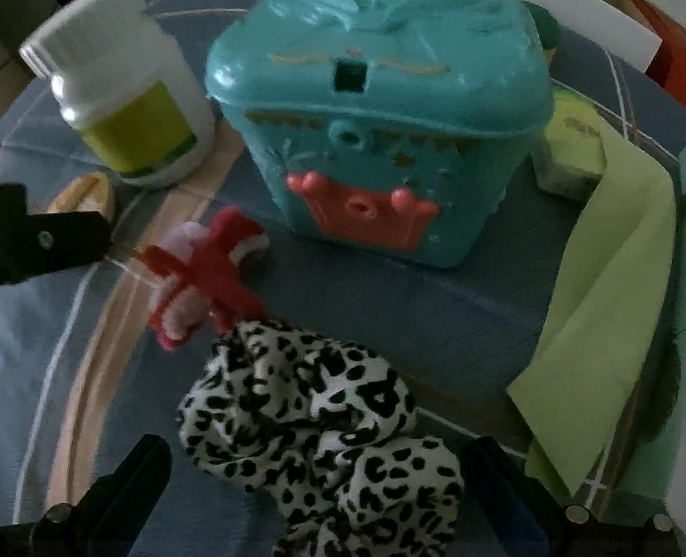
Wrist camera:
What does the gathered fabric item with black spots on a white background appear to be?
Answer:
It appears to be a hair scrunchie.
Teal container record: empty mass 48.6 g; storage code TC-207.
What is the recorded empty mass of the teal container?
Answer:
The recorded empty mass of the teal container is 48.6 g.
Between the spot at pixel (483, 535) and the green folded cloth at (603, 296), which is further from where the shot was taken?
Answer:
the green folded cloth at (603, 296)
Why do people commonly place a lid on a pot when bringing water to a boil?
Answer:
A lid retains heat and steam, so the water boils more quickly.
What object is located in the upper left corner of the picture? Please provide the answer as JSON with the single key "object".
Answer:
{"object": "bottle"}
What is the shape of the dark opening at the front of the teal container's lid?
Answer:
Roughly square
